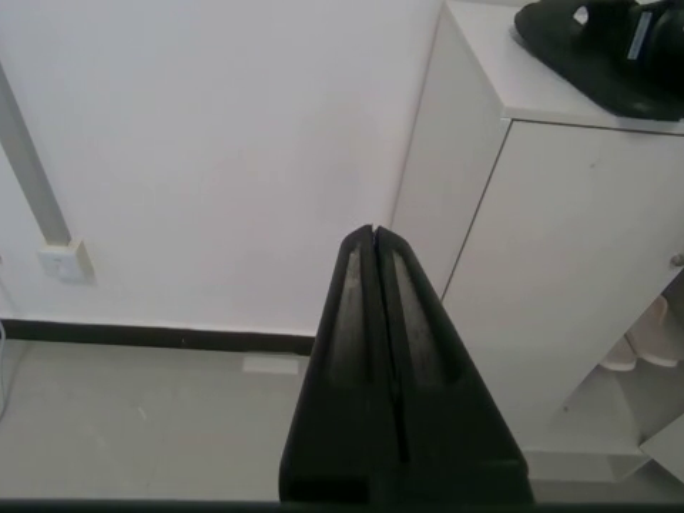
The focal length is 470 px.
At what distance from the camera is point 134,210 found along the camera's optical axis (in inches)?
28.81

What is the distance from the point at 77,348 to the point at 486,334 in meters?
0.836

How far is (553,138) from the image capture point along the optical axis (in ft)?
1.118

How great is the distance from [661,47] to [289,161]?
45.4 cm

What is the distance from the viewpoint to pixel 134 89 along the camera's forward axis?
0.599 m

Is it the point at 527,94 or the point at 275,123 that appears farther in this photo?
the point at 275,123

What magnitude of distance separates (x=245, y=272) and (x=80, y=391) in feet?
1.360

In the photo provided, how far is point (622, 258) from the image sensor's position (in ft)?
1.438

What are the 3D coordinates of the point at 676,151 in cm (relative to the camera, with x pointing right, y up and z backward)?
(25.3, 7.9, -35.5)

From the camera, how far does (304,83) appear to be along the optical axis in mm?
597

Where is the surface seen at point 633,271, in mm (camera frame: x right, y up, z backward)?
(283, -15, -454)

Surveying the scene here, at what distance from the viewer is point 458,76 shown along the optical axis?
0.454 m

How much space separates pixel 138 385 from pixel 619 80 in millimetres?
915

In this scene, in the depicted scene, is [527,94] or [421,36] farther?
[421,36]

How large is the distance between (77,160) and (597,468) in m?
1.051

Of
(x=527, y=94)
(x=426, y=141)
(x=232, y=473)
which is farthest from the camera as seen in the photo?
(x=232, y=473)

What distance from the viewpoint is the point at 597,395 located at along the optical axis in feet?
2.856

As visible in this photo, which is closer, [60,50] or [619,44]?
[619,44]

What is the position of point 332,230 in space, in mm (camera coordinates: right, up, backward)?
(-16, 43, -763)

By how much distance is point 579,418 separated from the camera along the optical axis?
0.837 m

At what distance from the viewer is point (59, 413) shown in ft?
2.829

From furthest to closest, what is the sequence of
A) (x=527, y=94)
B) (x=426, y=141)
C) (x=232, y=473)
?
(x=232, y=473) → (x=426, y=141) → (x=527, y=94)

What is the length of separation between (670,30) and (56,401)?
1047 mm
